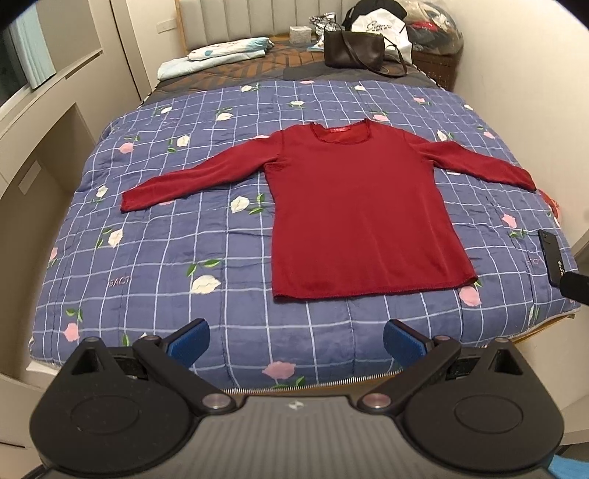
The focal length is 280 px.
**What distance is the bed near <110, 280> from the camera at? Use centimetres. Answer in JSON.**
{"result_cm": 47.6}

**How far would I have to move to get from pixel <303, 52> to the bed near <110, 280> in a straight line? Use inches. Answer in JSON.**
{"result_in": 59.3}

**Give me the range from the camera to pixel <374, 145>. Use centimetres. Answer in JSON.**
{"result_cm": 66.5}

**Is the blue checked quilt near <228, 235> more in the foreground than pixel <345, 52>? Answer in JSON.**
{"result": true}

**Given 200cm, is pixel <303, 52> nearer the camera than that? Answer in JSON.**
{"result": true}

